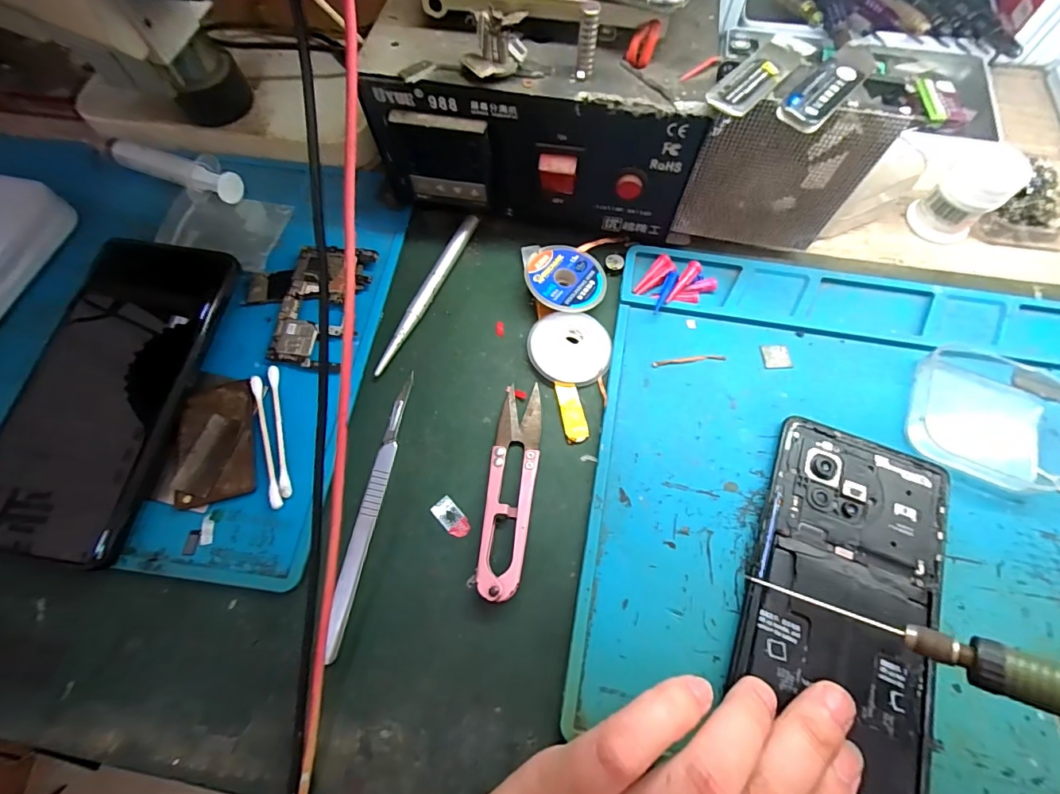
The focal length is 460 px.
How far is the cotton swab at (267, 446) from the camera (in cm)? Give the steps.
Edge pixels: (256, 376), (278, 509)
Physical span across the line of sight ≈ 6.6 cm
Span in the image = √((278 - 256)² + (509 - 376)²) = 135 px
Depth = focal length × physical span / span in the image = 460 × 6.6 / 135 = 22.5 cm
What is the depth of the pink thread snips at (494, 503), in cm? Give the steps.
Edge pixels: (534, 384), (501, 603)
Physical span across the line of sight ≈ 10.5 cm
Span in the image = √((534 - 501)² + (603 - 384)²) = 221 px
Depth = focal length × physical span / span in the image = 460 × 10.5 / 221 = 21.9 cm
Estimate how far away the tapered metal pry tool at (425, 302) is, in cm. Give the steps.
Edge pixels: (476, 215), (374, 377)
Physical span across the line of sight ≈ 10.8 cm
Span in the image = √((476 - 374)² + (377 - 215)²) = 191 px
Depth = focal length × physical span / span in the image = 460 × 10.8 / 191 = 26.0 cm
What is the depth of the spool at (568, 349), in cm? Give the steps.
Edge pixels: (526, 348), (612, 348)
Physical span across the line of sight ≈ 4.6 cm
Span in the image = 612 - 526 = 86 px
Depth = focal length × physical span / span in the image = 460 × 4.6 / 86 = 24.6 cm
